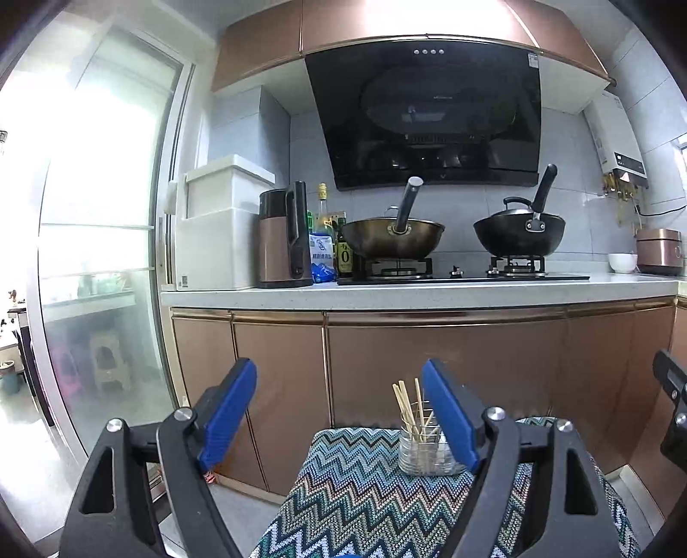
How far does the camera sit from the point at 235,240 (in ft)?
2.071

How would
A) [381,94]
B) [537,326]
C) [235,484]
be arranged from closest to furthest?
1. [537,326]
2. [381,94]
3. [235,484]

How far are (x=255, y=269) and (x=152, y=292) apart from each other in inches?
21.35

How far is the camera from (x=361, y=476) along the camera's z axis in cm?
40.8

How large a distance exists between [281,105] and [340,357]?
3.813ft

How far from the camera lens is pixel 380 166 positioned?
985mm

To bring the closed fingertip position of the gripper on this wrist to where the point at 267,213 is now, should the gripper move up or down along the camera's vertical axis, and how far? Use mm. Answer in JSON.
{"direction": "up", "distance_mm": 232}

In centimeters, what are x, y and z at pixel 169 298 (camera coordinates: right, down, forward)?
(-53.5, 2.8, 70.4)

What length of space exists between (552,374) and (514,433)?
62.1cm

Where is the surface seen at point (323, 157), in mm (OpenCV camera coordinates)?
(-80, -614, 1124)

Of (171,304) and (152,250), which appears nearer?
(171,304)

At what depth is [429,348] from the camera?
0.527m

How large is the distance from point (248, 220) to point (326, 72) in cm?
61.4

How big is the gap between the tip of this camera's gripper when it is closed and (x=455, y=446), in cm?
7.2

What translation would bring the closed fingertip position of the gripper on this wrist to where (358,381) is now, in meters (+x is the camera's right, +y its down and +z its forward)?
(0.041, 0.177, 0.447)

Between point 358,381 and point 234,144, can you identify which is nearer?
point 358,381

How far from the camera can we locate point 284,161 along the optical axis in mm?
1114

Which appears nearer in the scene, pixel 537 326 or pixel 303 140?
pixel 537 326

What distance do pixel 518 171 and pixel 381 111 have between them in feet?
2.041

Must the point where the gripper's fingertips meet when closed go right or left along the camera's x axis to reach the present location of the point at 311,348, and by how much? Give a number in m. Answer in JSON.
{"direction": "left", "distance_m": 0.066}

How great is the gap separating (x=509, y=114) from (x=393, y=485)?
1070 mm

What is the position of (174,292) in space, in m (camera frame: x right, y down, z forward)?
(-0.506, 0.012, 0.694)

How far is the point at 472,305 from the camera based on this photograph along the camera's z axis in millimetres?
486

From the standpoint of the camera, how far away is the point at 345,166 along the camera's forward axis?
99.5 cm

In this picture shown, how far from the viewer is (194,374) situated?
2.353 feet

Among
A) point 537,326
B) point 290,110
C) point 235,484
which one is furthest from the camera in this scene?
point 290,110

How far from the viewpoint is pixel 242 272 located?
0.661 metres
